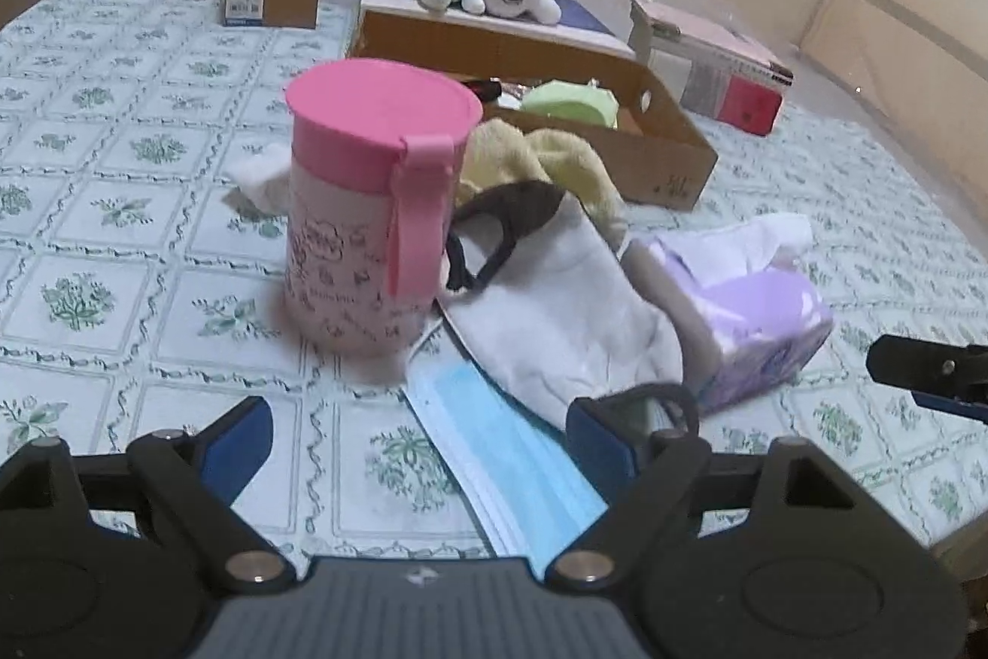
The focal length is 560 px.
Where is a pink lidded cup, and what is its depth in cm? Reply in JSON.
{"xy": [375, 215], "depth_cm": 24.3}
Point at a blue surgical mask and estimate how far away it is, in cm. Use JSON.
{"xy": [503, 471], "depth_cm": 26.2}
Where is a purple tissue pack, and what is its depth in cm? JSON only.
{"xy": [751, 312], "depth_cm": 27.5}
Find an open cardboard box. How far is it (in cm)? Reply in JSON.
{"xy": [668, 154], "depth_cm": 44.3}
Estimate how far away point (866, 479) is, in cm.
27.4
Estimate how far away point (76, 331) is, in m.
0.270
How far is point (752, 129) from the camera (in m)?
0.701
